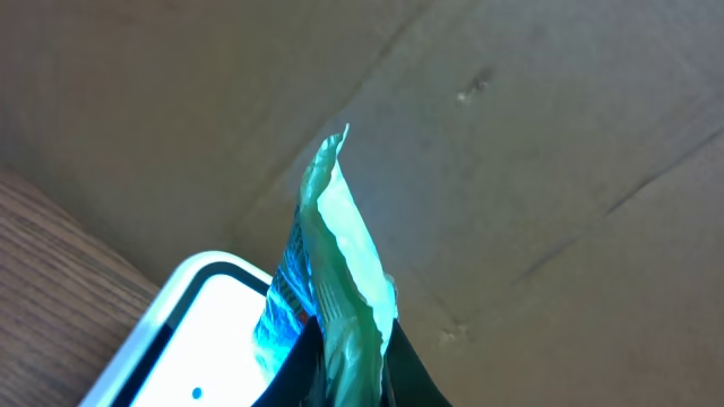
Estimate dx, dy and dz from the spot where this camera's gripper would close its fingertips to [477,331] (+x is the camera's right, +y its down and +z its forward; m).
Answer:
(0.072, 0.044, 0.127)

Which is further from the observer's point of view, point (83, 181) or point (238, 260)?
point (83, 181)

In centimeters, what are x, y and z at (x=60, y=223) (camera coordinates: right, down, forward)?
(-18.5, 1.3, 22.5)

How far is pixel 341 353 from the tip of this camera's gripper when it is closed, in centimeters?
2.2

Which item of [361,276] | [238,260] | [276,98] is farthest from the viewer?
[276,98]

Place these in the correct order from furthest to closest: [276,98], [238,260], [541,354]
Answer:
[541,354] → [276,98] → [238,260]

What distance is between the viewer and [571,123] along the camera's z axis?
0.176m

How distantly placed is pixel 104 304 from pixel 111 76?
0.132 metres

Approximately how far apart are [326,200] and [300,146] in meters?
0.123

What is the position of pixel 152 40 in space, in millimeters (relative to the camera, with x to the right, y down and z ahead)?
(-114, -89, 201)

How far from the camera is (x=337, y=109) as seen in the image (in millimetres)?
193

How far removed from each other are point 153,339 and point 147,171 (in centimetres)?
12.7

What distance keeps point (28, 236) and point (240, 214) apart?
118mm

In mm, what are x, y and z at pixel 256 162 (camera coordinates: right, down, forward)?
(-59, -23, 211)

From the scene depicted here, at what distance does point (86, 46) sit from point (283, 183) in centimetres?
13.8

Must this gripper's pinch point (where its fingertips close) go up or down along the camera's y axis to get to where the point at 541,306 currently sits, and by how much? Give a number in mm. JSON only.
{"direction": "down", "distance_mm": 26}

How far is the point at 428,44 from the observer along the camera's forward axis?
0.175m

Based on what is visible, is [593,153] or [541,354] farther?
[541,354]

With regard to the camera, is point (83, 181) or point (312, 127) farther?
point (83, 181)

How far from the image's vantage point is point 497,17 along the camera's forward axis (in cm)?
16.7

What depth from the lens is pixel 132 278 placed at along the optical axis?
9.11 inches

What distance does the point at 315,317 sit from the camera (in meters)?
0.086

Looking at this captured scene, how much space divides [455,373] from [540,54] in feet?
0.626

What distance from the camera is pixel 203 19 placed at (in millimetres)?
192

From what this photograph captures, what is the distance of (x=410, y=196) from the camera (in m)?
0.201

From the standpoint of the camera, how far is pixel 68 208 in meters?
0.242

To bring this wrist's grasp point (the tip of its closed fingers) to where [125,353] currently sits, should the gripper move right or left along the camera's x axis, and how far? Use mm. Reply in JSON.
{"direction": "left", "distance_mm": 82}
